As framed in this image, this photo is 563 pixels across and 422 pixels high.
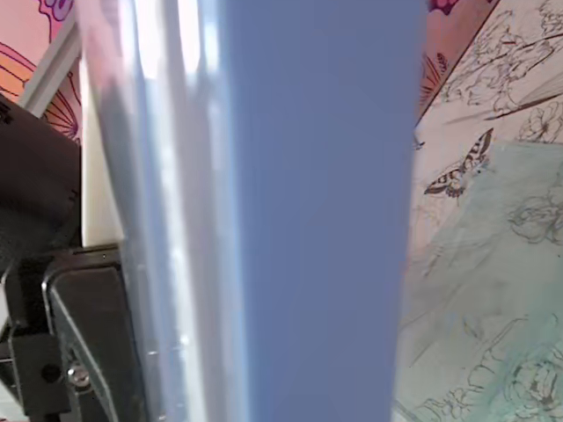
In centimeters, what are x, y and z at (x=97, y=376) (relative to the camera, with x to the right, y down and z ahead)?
(-4.6, 3.9, 14.2)

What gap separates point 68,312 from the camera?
6.09 inches

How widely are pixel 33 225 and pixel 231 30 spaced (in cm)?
21.7

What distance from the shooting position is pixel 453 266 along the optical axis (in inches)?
22.59

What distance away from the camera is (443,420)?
0.474 metres

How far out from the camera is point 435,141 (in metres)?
0.722

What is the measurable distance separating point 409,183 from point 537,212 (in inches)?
20.39

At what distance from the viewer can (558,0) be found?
68.4 cm

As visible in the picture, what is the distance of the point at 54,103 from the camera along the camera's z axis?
2.330ft

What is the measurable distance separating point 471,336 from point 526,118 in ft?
0.751

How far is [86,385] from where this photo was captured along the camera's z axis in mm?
164

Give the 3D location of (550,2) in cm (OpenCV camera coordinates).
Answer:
(29.1, -20.7, 69.5)

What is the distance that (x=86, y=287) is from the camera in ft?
0.529

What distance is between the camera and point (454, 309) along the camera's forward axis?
540mm

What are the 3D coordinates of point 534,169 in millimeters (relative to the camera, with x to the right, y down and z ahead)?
(229, -32, 561)
